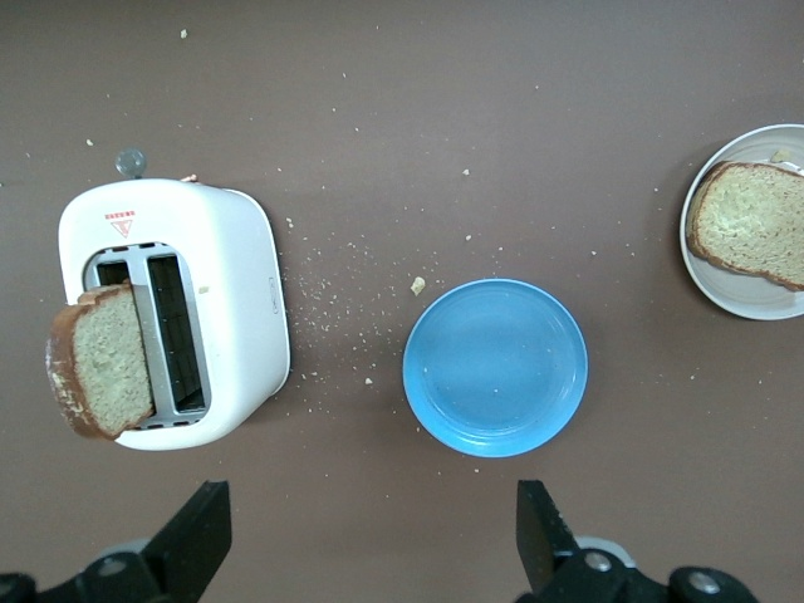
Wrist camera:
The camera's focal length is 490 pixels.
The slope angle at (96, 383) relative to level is 89 deg.
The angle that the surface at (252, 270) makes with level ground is 90 deg.
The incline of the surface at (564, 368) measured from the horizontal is 18 deg.
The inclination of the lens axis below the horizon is 82 deg.
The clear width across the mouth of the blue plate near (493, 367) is 19 cm.
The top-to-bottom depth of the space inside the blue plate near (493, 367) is 2 cm.
